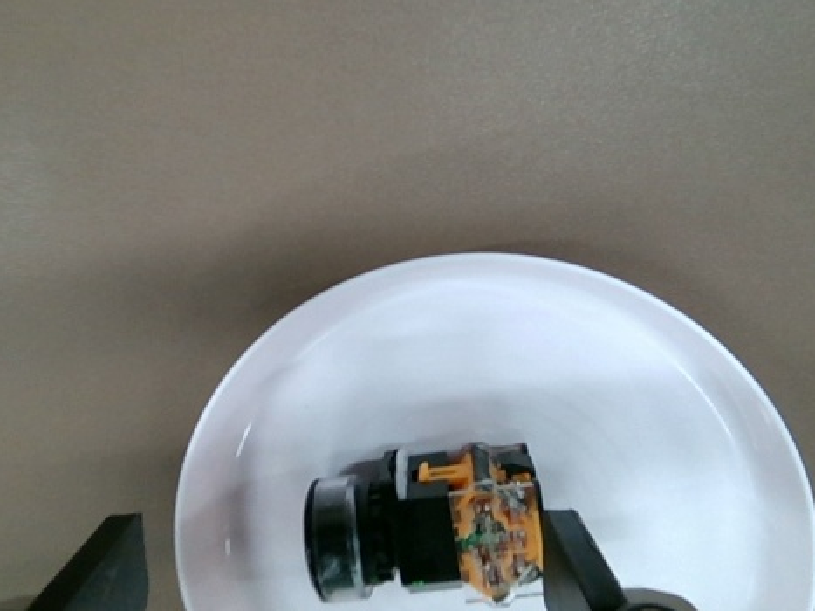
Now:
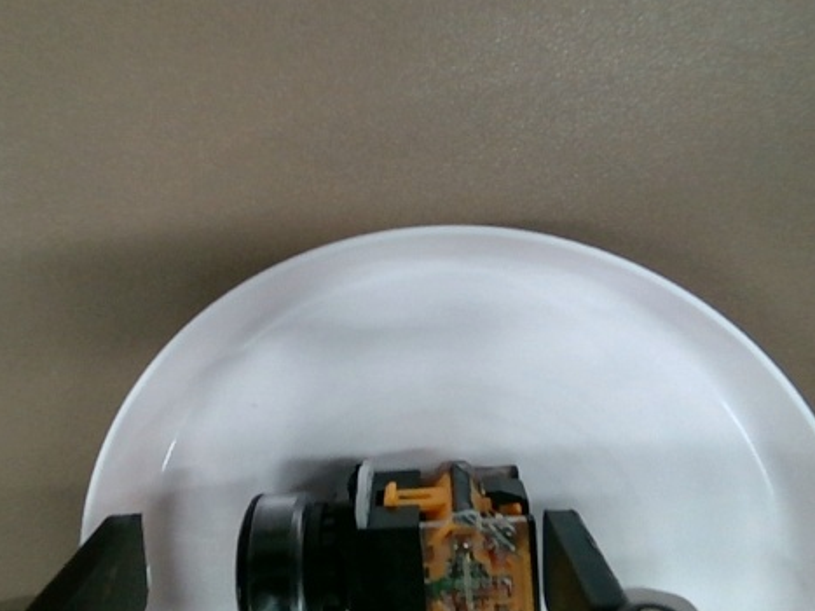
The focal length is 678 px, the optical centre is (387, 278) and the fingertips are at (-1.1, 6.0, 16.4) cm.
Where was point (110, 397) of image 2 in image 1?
[183, 385]
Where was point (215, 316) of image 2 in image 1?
[273, 337]
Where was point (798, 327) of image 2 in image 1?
[751, 314]
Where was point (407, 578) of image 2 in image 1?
[441, 537]
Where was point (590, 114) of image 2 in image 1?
[566, 152]
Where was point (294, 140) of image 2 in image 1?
[325, 188]
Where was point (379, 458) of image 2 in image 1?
[413, 443]
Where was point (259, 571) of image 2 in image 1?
[322, 539]
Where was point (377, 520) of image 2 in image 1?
[414, 493]
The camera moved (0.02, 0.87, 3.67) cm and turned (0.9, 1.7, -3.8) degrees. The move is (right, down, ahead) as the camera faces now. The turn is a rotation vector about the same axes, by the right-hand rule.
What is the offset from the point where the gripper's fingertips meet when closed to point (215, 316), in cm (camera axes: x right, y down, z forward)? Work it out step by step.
Match in image 1: (273, 337)
Lens distortion: small
With the camera's turn undone = (273, 337) rotated by (-0.9, -1.7, 3.8) degrees = (248, 340)
Shift in x = 248 - 215 = 33 px
Pixels from centre = 248 - 387 = -139 px
Depth = (focal length · move right - pixels from centre · move ahead) / shift = (678 · 0.02 - (-139) · 3.67) / 33 = (13.56 - (-510.13)) / 33 = 523.69 / 33 = 15.9 cm
Right of the camera = (x - centre x) · depth / focal length = (215 - 387) · 15.9 / 678 = -4.0 cm
Down from the camera = (y - centre y) · depth / focal length = (316 - 278) · 15.9 / 678 = 0.9 cm
Offset = (right, down, depth) - fingertips = (-4.0, 0.9, 15.9) - (-1.1, 6.0, 16.4) = (-2.9, -5.1, -0.5) cm
Between the fingers? no
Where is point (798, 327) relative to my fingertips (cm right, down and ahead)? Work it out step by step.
Match in image 1: (751, 314)
Lens distortion: small
With the camera's turn undone = (751, 314) rotated by (-0.9, -1.7, 3.8) degrees = (722, 347)
Shift in x = 722 - 798 = -76 px
Pixels from centre = 722 - 387 = 335 px
Depth = (focal length · move right - pixels from centre · move ahead) / shift = (678 · 0.02 - 335 · 3.67) / (-76) = (13.56 - 1229.45) / (-76) = -1215.89 / (-76) = 16.0 cm
Right of the camera = (x - centre x) · depth / focal length = (798 - 387) · 16.0 / 678 = 9.7 cm
Down from the camera = (y - centre y) · depth / focal length = (327 - 278) · 16.0 / 678 = 1.2 cm
Offset = (right, down, depth) - fingertips = (9.7, 1.2, 16.0) - (-1.1, 6.0, 16.4) = (10.8, -4.8, -0.4) cm
Between the fingers? no
